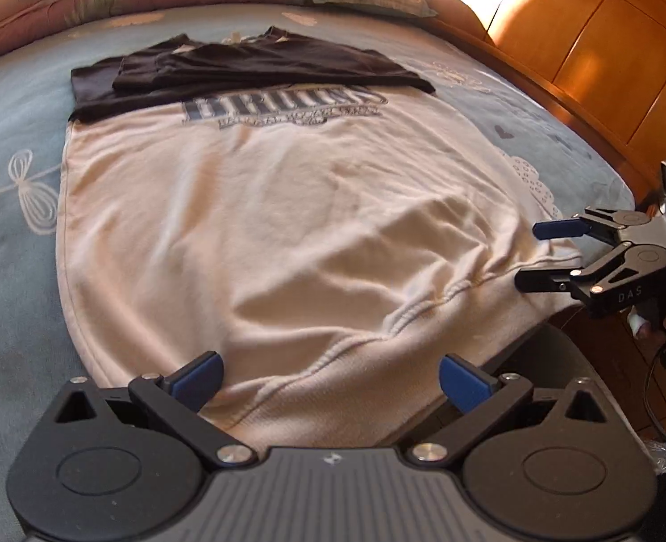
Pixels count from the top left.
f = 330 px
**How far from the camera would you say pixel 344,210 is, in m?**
0.22

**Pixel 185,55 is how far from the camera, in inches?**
13

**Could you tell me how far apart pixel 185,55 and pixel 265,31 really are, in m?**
0.20

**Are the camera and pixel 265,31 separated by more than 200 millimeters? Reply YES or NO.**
YES

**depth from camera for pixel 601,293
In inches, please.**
6

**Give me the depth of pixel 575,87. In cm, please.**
60

